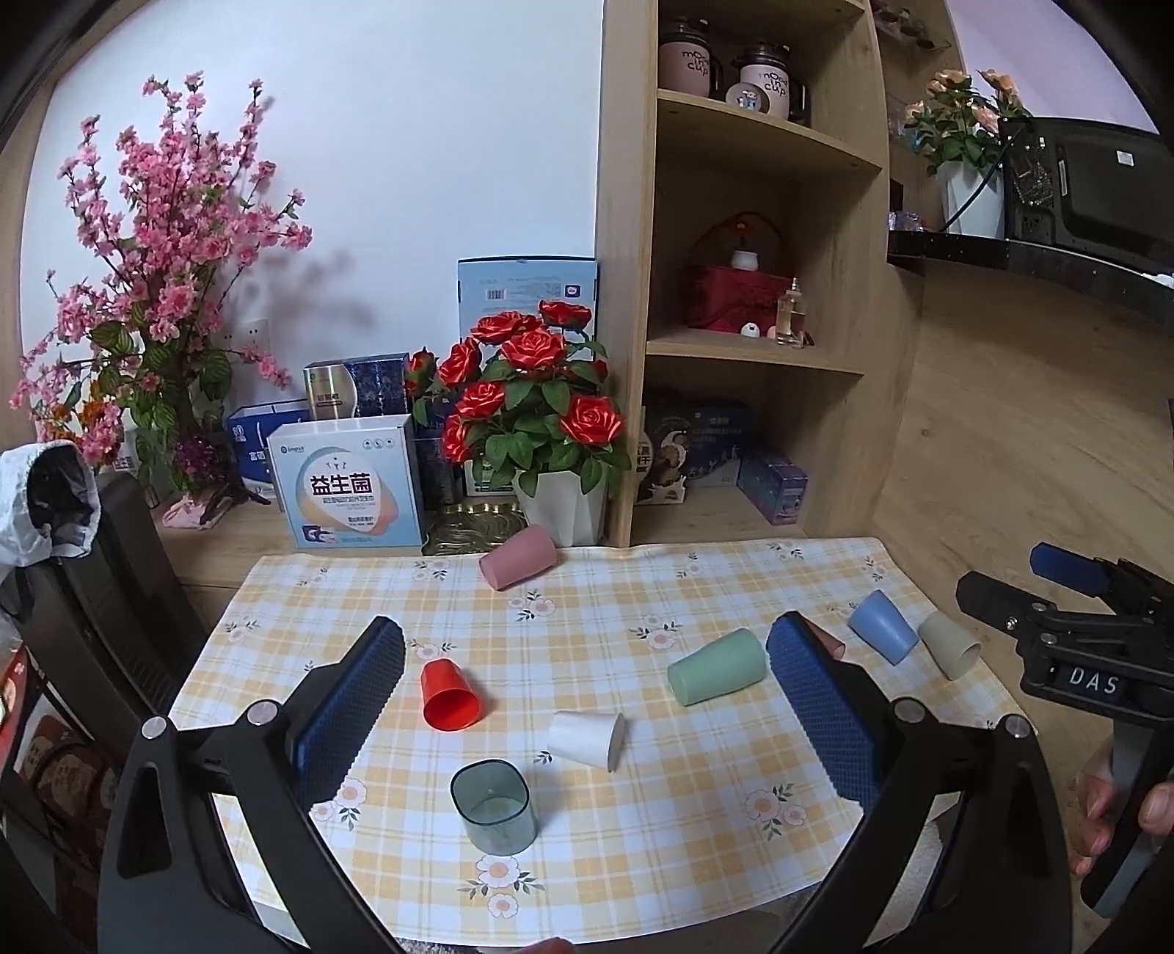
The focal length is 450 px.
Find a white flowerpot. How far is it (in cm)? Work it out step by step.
Pixel: (572, 518)
Edge pixels: (522, 509), (603, 509)
Apparent size = 603 - 522 = 81 px
Actual size ≈ 13.2 cm
Depth = focal length × actual size / apparent size = 450 × 13.2 / 81 = 73.3 cm
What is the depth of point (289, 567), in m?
0.667
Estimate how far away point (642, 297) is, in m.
0.566
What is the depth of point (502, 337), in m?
0.585
